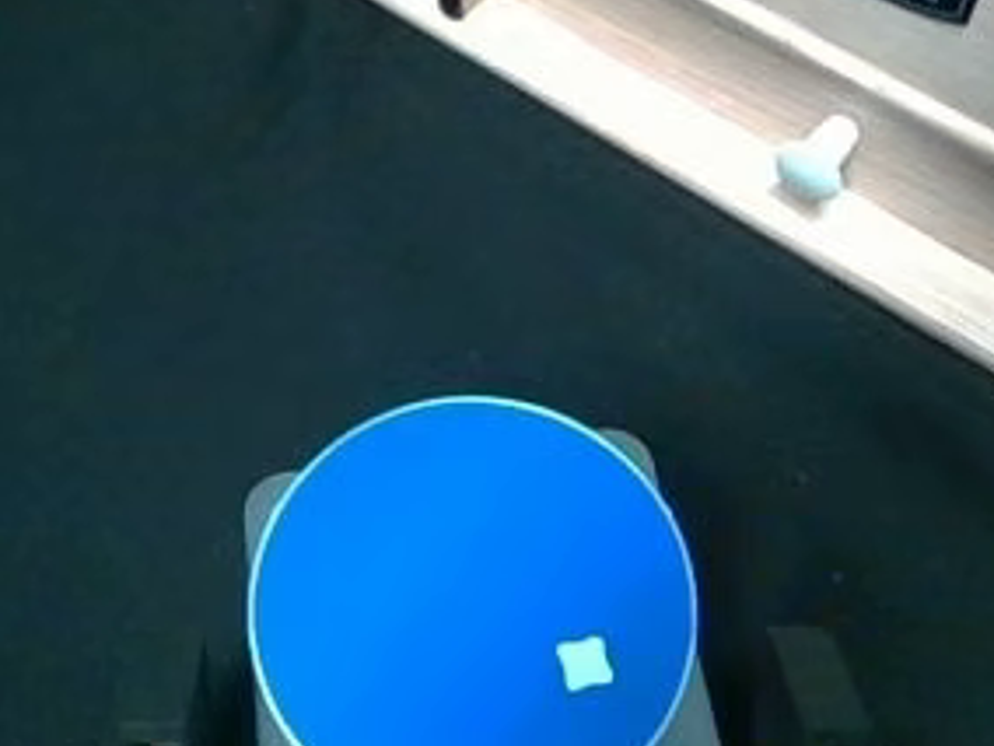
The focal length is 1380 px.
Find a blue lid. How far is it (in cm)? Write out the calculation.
Position in the image: (474, 583)
Edge pixels: (250, 614), (694, 614)
Size in the image = 694 − 250 = 444 px
Actual size ≈ 5.3 cm
Distance = focal length × actual size / size in the image = 1380 × 5.3 / 444 = 16.5 cm
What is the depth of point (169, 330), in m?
0.25
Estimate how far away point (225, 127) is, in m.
0.28
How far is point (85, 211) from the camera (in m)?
0.27
